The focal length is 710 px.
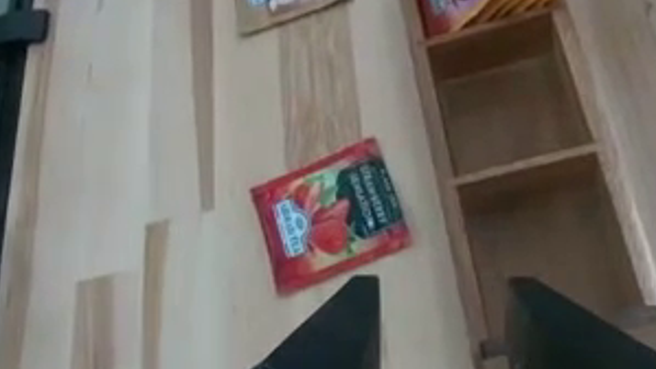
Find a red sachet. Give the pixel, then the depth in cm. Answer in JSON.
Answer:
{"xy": [330, 216], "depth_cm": 37.8}

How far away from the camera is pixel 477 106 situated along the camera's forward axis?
37.2 centimetres

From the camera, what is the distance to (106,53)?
48.5 cm

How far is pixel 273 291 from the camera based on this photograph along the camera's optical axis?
0.376m

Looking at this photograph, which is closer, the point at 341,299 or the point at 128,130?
the point at 341,299

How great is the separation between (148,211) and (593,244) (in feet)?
0.813

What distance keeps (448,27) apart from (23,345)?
293 mm

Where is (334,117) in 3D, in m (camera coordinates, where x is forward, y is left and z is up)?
(0.407, -0.004, 0.038)

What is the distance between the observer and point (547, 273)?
0.327 m

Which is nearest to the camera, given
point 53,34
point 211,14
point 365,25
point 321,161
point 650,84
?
point 650,84

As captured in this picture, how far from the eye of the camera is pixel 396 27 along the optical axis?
0.419 meters

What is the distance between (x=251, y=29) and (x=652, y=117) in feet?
0.798

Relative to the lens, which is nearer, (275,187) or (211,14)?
(275,187)

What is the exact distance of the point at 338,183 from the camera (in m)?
0.385

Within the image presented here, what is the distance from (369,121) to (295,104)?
49 mm

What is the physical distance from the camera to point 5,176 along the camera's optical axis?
1.535 ft

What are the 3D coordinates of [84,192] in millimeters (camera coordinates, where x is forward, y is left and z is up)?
(442, 147, -5)

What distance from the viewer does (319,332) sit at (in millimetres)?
85
